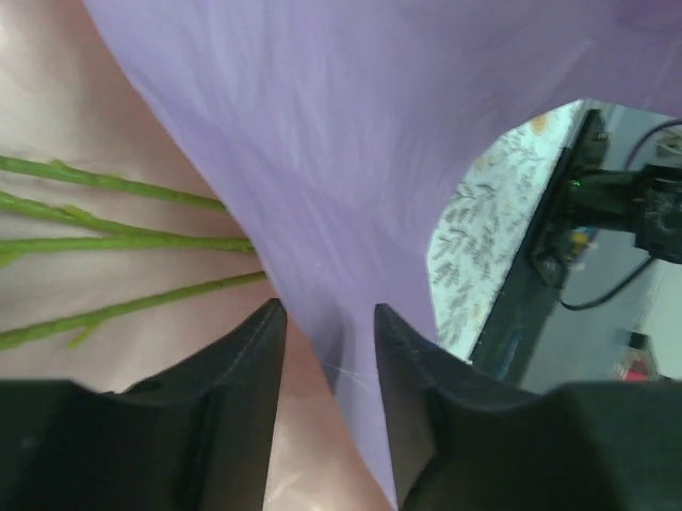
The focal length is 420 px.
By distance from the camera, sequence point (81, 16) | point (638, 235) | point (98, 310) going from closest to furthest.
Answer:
point (81, 16), point (98, 310), point (638, 235)

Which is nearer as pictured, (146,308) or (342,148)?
(146,308)

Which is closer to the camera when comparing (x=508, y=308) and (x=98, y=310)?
(x=98, y=310)

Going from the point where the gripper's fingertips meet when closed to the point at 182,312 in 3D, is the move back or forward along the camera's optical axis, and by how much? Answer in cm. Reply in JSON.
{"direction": "forward", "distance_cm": 4.6}

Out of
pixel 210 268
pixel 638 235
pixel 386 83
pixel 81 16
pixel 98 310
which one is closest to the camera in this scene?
pixel 81 16

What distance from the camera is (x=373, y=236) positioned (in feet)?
0.774

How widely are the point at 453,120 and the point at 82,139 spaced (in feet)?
0.699

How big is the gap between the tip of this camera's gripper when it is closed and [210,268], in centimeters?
7.8

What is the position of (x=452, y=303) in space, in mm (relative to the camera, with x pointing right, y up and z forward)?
(98, -37, 344)

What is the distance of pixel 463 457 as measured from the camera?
0.055m

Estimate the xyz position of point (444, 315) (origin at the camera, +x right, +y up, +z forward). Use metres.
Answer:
(0.091, -0.046, 0.339)

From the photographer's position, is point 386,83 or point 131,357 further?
point 386,83

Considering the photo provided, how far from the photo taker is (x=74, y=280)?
16.4cm

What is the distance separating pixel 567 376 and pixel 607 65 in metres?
0.462

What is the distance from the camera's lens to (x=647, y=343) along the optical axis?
74.4cm

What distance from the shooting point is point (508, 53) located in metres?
0.241

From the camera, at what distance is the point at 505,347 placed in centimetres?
42.5

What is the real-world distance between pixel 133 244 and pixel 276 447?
147 millimetres

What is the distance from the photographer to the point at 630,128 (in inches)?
21.70

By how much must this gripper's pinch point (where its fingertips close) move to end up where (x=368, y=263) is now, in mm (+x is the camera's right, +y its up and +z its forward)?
(20, 16, 68)

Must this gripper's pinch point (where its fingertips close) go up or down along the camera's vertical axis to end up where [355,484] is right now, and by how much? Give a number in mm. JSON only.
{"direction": "down", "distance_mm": 145}

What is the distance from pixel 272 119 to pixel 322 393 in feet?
0.552

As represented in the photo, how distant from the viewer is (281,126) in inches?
7.18

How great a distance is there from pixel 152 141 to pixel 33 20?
5.3 cm

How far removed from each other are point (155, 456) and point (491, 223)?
0.355m

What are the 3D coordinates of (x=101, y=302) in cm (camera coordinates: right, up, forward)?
(-9.6, -1.8, 17.2)

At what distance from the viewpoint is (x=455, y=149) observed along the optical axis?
288 millimetres
